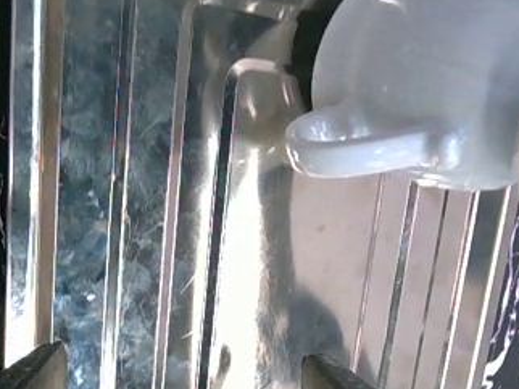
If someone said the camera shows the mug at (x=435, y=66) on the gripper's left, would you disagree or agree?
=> Disagree.
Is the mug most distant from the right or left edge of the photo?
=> Left.
